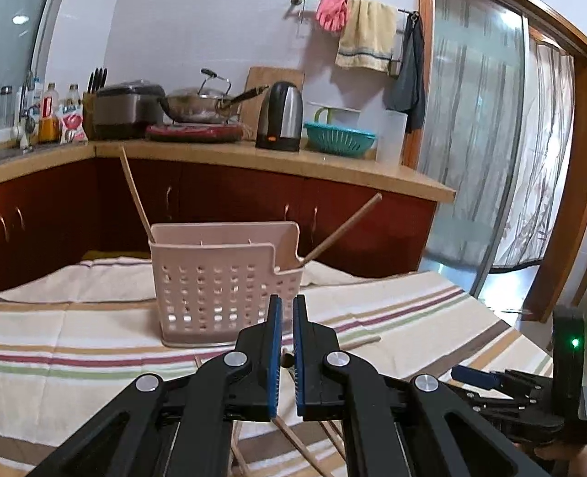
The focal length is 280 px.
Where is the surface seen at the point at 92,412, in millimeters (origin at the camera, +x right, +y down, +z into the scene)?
(-207, 182, 194)

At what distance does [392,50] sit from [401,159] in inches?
19.83

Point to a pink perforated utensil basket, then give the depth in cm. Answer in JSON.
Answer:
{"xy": [219, 280], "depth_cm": 30.3}

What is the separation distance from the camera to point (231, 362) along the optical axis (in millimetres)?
74

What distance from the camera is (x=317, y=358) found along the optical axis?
0.081 metres

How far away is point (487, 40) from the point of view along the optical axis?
3.465ft

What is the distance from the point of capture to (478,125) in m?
1.269

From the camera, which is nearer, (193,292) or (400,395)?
(400,395)

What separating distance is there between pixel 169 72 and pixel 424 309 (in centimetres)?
147.2

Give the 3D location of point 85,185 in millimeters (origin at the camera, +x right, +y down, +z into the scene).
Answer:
(-690, -174, 737)

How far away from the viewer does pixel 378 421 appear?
0.170ft

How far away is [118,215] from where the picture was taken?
2.739 feet

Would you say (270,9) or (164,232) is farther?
(270,9)

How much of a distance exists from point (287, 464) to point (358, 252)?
632 mm

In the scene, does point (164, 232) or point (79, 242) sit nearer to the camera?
point (164, 232)

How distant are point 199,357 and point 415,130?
4.016ft

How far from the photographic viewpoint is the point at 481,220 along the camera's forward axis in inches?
57.00

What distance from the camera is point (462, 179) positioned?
1.392 m

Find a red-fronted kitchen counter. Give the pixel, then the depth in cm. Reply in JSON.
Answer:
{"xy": [269, 154], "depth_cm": 74.0}

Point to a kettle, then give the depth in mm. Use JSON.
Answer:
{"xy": [281, 115], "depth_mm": 806}
